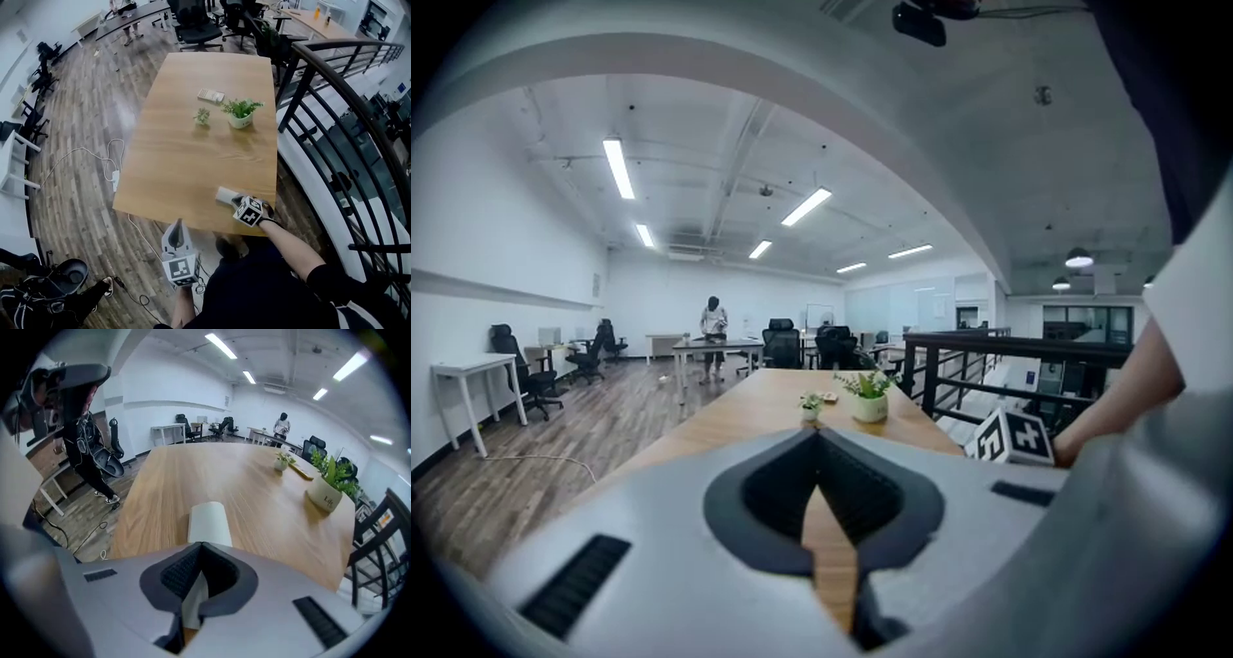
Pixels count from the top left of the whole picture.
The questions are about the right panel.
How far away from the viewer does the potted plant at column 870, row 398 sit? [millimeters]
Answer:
622 millimeters
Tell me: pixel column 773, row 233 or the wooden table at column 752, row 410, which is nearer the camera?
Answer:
the wooden table at column 752, row 410
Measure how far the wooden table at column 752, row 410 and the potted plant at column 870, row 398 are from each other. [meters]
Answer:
0.409 meters
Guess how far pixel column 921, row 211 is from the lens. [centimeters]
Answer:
376.7 centimeters
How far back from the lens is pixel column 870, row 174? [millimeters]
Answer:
2823 millimeters
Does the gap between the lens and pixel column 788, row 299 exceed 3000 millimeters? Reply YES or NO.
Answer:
YES
